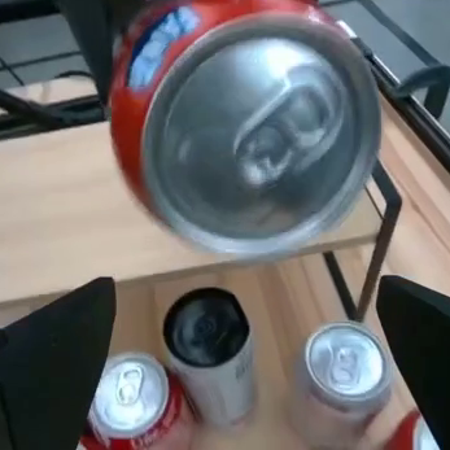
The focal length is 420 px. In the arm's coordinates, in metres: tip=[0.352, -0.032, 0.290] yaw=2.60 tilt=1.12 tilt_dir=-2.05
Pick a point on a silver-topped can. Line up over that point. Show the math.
Silver-topped can: at (142, 418)
Spot straight below the gripper: below the picture
Gap right in the picture ≈ -0.076 m
Gap up in the picture ≈ 0.027 m
Picture right, in the arm's axes = (cos(yaw), sin(yaw)) = (cos(2.60), sin(2.60)) = (-0.857, 0.516)
Picture up, in the arm's axes = (-sin(yaw), cos(yaw)) = (-0.516, -0.857)
Move = gap right * picture right + gap up * picture up = -0.076 * (-0.857, 0.516) + 0.027 * (-0.516, -0.857) = (0.051, -0.062) m
New position = tip + move = (0.352, -0.032) + (0.051, -0.062) = (0.403, -0.094) m
Length of the move = sqrt(0.051^2 + (-0.062)^2) = 0.080 m
Already lined up (within 0.02 m)? 0.080 >= 0.02, so no
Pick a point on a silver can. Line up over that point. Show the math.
Silver can: at (208, 337)
Spot straight below the gripper: below the picture
Gap right in the picture ≈ -0.030 m
Gap up in the picture ≈ 0.063 m
Picture right, in the arm's axes = (cos(yaw), sin(yaw)) = (cos(2.60), sin(2.60)) = (-0.857, 0.516)
Picture up, in the arm's axes = (-sin(yaw), cos(yaw)) = (-0.516, -0.857)
Move = gap right * picture right + gap up * picture up = -0.030 * (-0.857, 0.516) + 0.063 * (-0.516, -0.857) = (-0.007, -0.069) m
New position = tip + move = (0.352, -0.032) + (-0.007, -0.069) = (0.345, -0.101) m
Length of the move = sqrt((-0.007)^2 + (-0.069)^2) = 0.069 m
Already lined up (within 0.02 m)? 0.069 >= 0.02, so no
